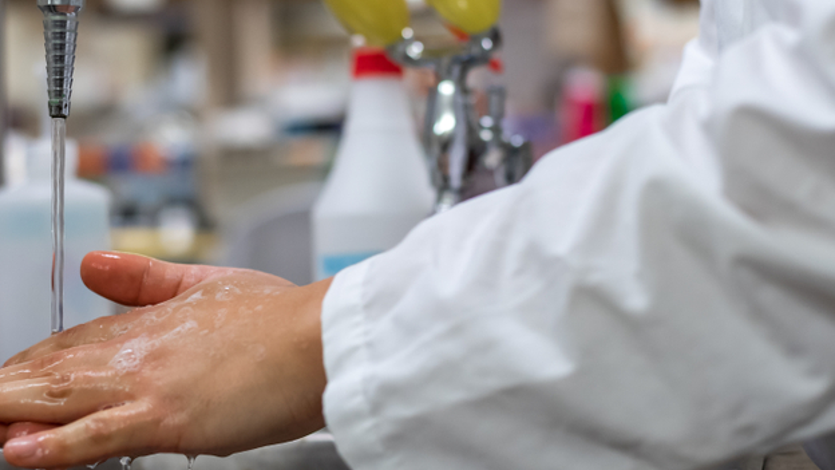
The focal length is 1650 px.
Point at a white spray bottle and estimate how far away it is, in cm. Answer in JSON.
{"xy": [371, 172], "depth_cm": 111.2}
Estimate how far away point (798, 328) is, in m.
0.685
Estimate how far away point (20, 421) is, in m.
0.775
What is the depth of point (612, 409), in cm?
69.4
